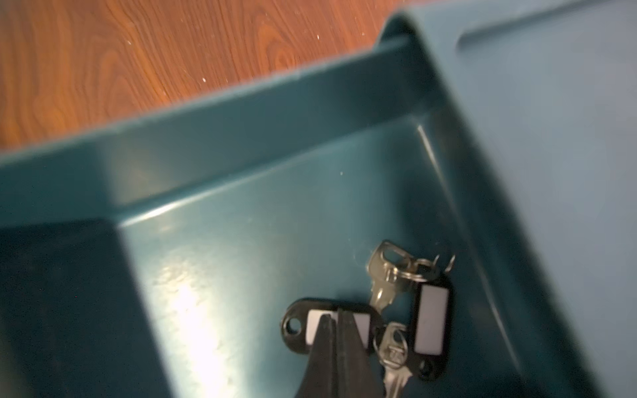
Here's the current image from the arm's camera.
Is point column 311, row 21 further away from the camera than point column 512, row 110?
yes
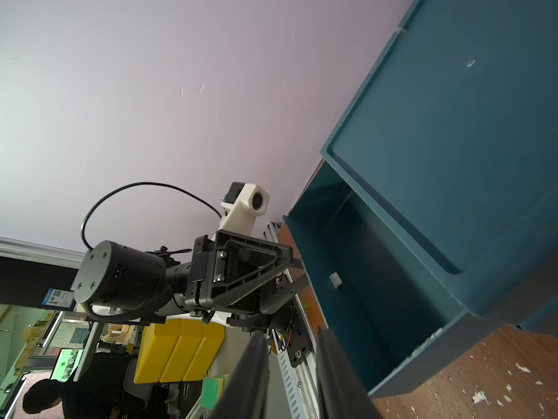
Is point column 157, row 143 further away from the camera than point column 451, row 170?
yes
